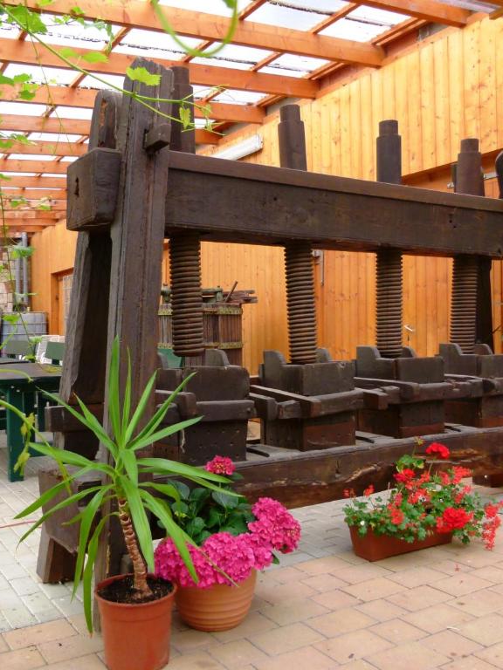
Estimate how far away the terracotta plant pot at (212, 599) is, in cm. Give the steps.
Opposite edges: (176, 609), (254, 593)
Actual span ≈ 27.8 cm
Apparent span = √((254 − 176)² + (609 − 593)²) = 80 px
Focal length ≈ 640 px
Distance = focal length × actual span / apparent span = 640 × 27.8 / 80 = 222.4 cm
